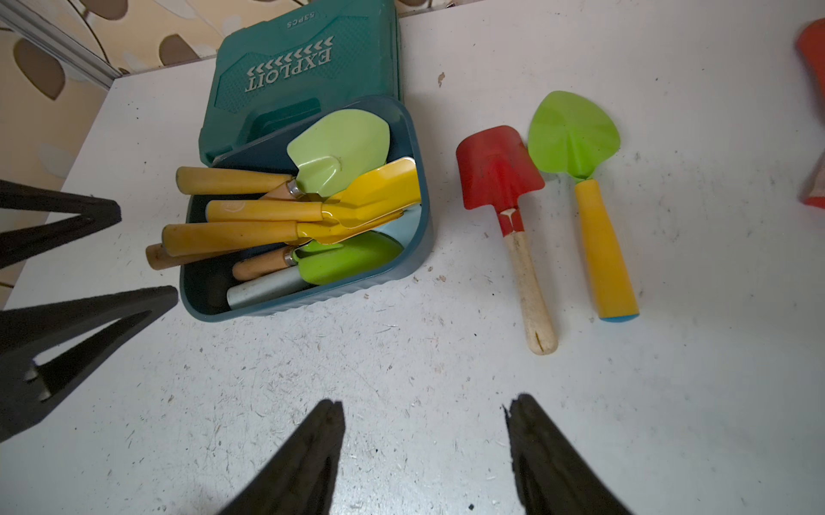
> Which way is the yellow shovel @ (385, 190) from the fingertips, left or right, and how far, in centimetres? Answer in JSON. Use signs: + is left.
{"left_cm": 3.5}
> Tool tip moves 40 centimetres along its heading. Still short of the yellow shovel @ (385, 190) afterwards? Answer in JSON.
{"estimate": false}
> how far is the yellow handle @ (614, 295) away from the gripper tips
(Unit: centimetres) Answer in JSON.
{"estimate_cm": 18.0}
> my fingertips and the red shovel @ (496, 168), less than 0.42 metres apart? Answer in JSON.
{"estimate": true}
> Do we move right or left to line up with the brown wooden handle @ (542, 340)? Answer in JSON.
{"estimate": "right"}
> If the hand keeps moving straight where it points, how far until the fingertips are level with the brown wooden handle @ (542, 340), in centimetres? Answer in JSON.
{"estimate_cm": 10.2}
